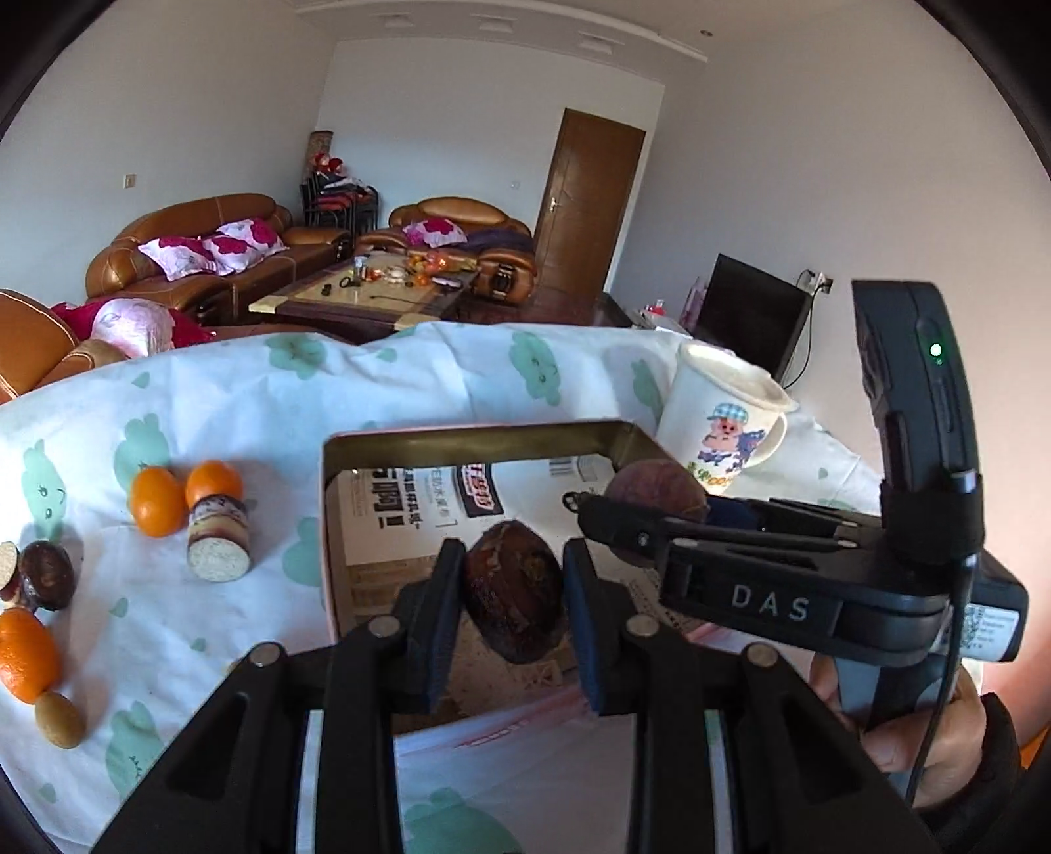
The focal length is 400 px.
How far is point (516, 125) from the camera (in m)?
3.153
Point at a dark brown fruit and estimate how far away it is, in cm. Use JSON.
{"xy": [512, 576], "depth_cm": 10.6}
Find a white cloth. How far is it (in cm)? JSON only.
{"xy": [213, 404], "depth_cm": 18.7}
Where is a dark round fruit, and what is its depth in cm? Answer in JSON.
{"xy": [662, 485], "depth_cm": 14.2}
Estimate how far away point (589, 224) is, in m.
3.837
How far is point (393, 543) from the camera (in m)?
0.200
